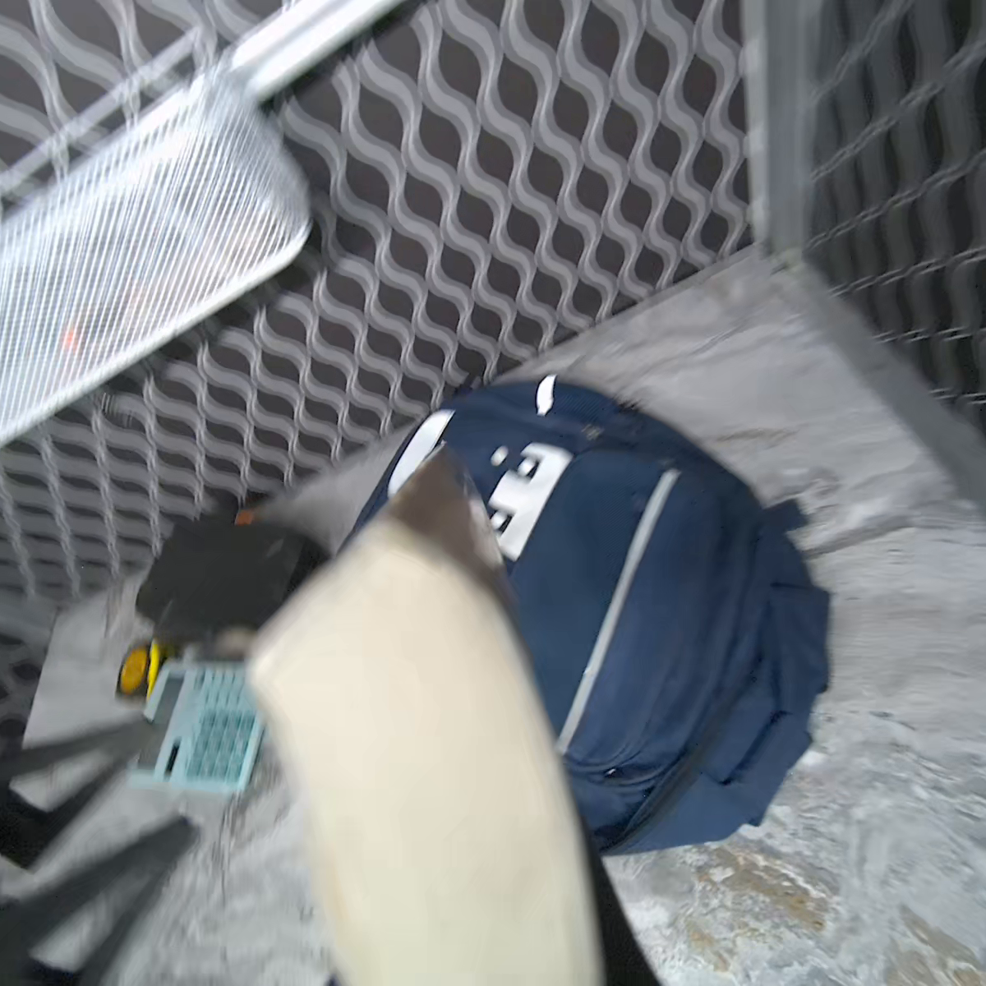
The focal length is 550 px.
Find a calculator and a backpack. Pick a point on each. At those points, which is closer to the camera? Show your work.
Calculator: at (200, 751), depth ≈ 59.8 cm
Backpack: at (670, 604), depth ≈ 44.5 cm
Depths: 44.5 < 59.8
Closer to the camera: backpack
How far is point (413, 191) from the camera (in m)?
0.568
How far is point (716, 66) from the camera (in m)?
0.535
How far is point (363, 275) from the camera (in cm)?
62.3
